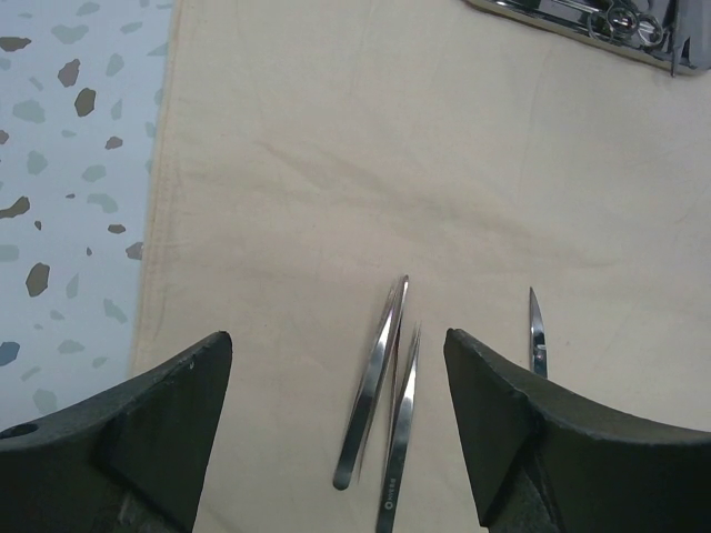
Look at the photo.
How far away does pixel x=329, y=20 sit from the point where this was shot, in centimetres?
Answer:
approximately 31 centimetres
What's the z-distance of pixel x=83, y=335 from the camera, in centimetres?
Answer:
approximately 26 centimetres
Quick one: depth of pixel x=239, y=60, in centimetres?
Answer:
approximately 30 centimetres
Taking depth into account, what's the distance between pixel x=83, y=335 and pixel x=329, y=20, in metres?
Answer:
approximately 0.27 metres
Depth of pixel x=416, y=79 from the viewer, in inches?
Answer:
approximately 12 inches
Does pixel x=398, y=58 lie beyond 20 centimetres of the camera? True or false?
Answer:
true
